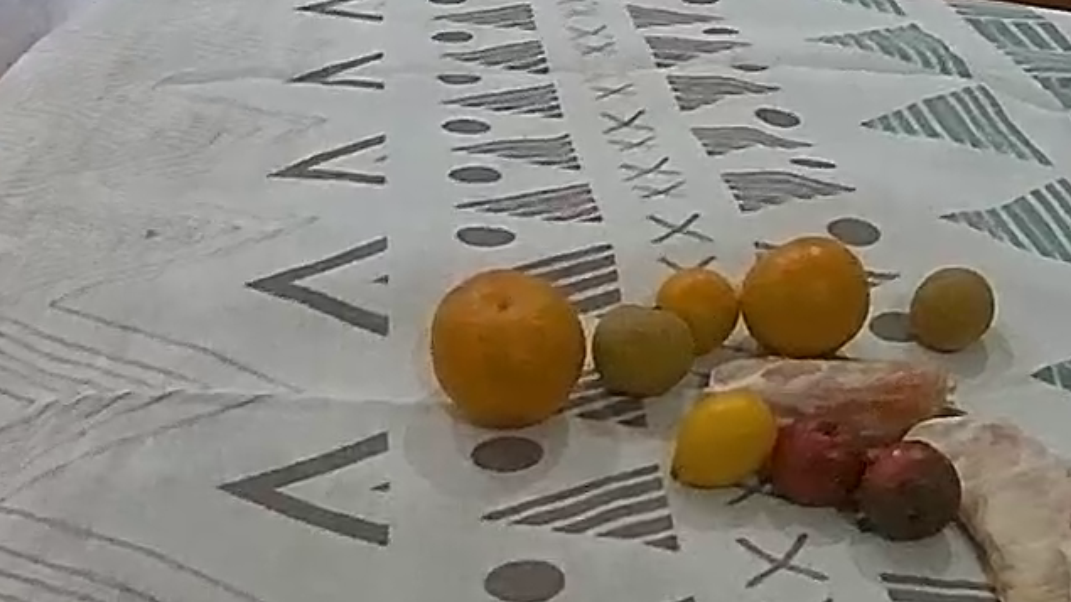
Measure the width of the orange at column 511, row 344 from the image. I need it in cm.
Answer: 4.0 cm
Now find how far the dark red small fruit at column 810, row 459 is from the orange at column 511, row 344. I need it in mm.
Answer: 81 mm
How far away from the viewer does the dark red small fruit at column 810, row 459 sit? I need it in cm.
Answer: 31.0 cm
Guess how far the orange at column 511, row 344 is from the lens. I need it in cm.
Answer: 31.9 cm
